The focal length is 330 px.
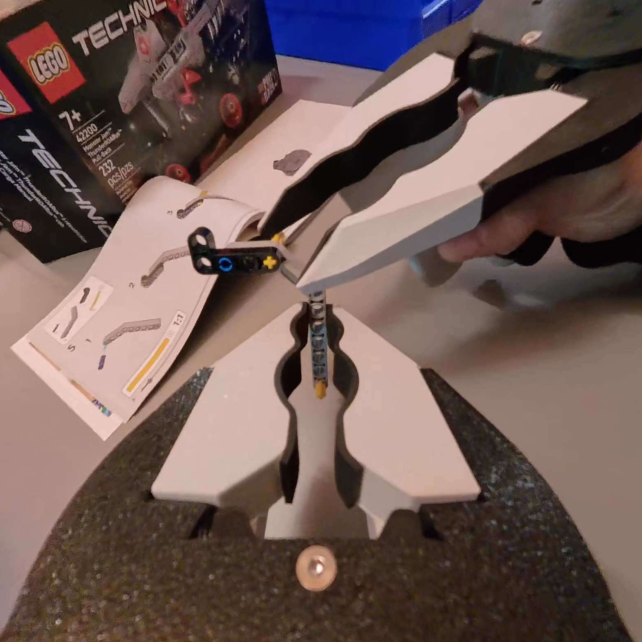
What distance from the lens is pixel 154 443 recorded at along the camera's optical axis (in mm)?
72

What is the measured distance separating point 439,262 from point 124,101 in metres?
0.263

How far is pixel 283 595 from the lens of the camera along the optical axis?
0.045 metres

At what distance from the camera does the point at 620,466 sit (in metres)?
0.150

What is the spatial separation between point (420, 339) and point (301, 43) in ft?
1.476

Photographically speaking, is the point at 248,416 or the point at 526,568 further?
the point at 248,416

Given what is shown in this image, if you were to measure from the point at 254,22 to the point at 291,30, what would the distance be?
0.406 ft

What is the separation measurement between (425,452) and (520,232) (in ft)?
0.371

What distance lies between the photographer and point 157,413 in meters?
0.080

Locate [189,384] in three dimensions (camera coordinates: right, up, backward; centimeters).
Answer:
(-3.6, -1.8, -9.0)

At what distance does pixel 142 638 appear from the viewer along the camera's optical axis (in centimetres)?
4.0

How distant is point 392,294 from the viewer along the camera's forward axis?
22.5 cm

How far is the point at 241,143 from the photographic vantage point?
0.364 m

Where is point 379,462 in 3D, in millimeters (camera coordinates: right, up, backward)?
(12, -30, -68)

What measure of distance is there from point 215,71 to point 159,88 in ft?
0.230

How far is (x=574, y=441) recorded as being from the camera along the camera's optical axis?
0.520 ft

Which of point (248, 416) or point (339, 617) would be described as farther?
point (248, 416)

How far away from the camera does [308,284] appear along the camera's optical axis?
11.9 cm

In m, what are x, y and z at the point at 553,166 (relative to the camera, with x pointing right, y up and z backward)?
(0.068, 0.045, -0.101)

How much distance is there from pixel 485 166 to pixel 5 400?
11.89 inches
